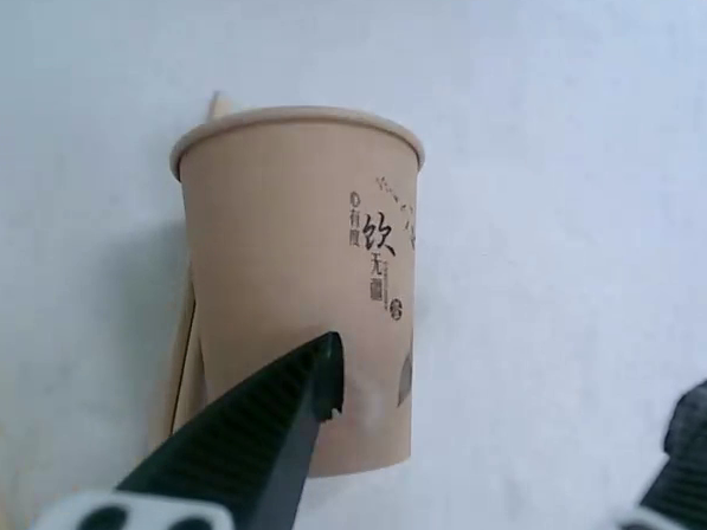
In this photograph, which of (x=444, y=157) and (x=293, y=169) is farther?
(x=444, y=157)

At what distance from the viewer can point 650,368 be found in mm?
203

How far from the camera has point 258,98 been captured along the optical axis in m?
0.219

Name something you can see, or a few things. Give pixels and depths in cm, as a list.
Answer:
- paper cup [297, 244]: 12.9 cm

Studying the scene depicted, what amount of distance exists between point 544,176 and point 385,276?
0.386 ft

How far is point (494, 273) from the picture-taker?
0.207m

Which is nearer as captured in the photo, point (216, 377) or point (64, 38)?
point (216, 377)

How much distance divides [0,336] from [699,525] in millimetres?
198

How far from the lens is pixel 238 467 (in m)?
0.088

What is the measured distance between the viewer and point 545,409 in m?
0.195

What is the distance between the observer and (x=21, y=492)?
0.548ft

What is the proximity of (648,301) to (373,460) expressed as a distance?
13.9 centimetres

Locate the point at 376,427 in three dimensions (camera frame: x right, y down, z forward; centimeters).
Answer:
(0.5, 4.0, 13.2)

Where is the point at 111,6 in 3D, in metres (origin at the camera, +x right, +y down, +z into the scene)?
(-0.102, -0.109, 0.225)

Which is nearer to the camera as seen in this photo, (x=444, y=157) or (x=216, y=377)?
(x=216, y=377)

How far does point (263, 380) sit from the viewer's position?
0.361ft

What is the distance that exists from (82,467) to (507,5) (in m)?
0.248

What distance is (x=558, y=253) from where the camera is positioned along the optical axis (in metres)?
0.212
